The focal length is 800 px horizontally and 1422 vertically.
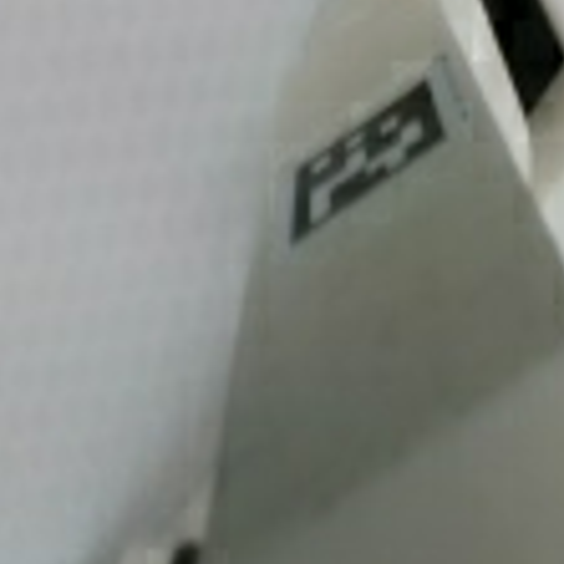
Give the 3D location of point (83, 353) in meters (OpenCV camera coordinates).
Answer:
(-0.045, 0.009, 0.196)

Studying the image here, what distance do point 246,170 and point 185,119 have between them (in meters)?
0.015

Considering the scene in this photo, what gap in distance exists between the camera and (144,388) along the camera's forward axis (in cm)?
19.7

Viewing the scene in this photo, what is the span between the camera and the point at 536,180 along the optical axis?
0.167 meters

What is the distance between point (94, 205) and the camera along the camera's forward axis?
189 millimetres

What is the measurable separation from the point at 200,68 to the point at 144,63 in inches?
0.48

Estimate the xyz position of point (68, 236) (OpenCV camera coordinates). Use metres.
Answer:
(-0.048, -0.006, 0.191)

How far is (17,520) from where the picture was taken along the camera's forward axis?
0.205 m

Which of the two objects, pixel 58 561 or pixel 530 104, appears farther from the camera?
pixel 58 561

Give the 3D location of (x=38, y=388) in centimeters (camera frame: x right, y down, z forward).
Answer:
(-5.6, 1.3, 19.9)

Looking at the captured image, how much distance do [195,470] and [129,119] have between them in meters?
0.050

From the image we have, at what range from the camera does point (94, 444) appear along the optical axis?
20.0 centimetres

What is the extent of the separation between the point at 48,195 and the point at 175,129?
3.0cm

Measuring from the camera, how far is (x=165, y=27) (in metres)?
0.181

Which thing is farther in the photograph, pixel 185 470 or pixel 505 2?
pixel 185 470

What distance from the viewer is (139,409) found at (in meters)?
0.198

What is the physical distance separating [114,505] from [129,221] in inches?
1.59

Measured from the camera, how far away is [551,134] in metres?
0.169

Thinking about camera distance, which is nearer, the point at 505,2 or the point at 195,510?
the point at 505,2

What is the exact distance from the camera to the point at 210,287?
0.191 meters
